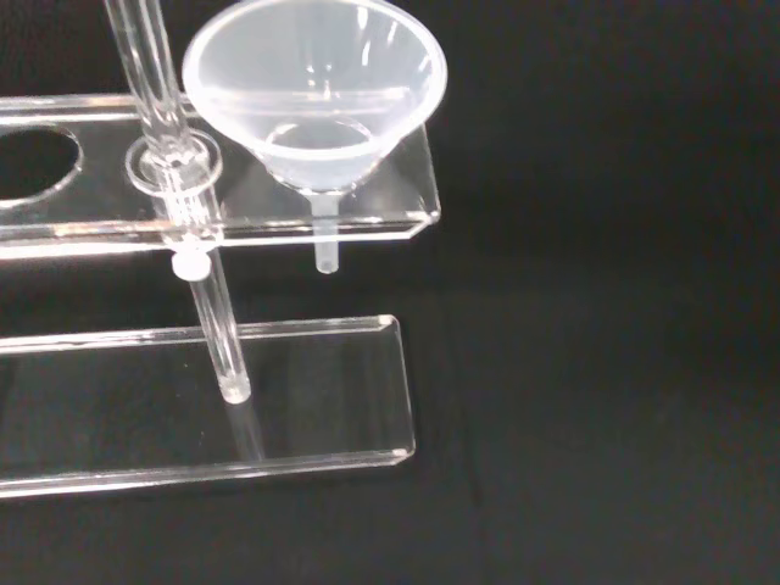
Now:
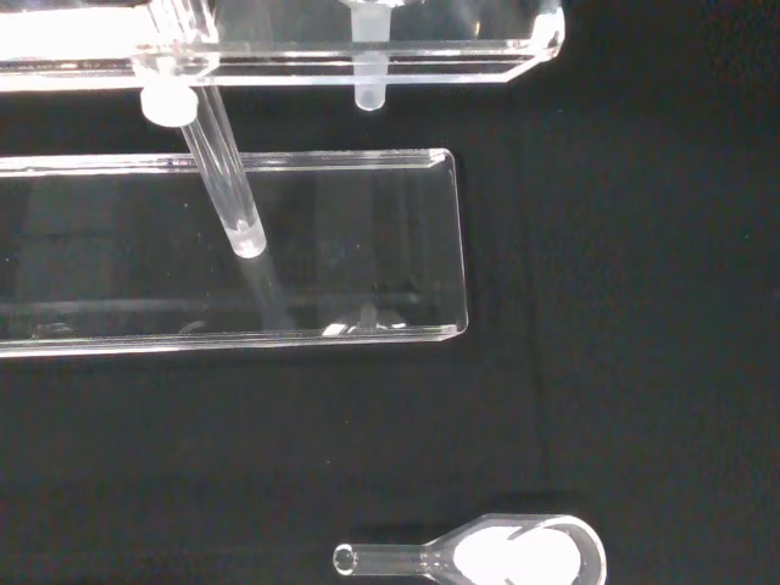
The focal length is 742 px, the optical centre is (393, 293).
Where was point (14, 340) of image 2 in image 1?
[40, 479]
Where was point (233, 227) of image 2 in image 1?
[224, 374]
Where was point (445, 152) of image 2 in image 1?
[391, 318]
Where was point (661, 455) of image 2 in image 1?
[579, 549]
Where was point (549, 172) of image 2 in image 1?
[474, 331]
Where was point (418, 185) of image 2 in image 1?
[372, 344]
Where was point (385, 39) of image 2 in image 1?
[334, 215]
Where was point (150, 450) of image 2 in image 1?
[150, 564]
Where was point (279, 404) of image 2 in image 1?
[260, 521]
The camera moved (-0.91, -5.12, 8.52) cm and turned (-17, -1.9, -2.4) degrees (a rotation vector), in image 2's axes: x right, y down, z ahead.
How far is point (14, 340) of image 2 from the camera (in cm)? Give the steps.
Match in image 1: (40, 479)
Lens distortion: small
Without the rotation = (40, 479) rotated by (17, 1.9, 2.4) degrees = (76, 240)
Disparity in y = 240 - 340 = -100 px
Pixels from centre = 240 - 293 = -53 px
Depth = (focal length * move down - pixels from centre * move ahead) / disparity = (742 * (-5.12) - (-53) * 8.52) / (-100) = (-3799.04 - (-451.56)) / (-100) = -3347.48 / (-100) = 33.5 cm
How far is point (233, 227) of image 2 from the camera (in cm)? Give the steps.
Match in image 1: (224, 374)
Lens distortion: small
Without the rotation = (224, 374) rotated by (17, 1.9, 2.4) degrees = (249, 145)
Disparity in y = 145 - 227 = -82 px
Pixels from centre = 145 - 293 = -148 px
Depth = (focal length * move down - pixels from centre * move ahead) / disparity = (742 * (-5.12) - (-148) * 8.52) / (-82) = (-3799.04 - (-1260.96)) / (-82) = -2538.08 / (-82) = 31.0 cm
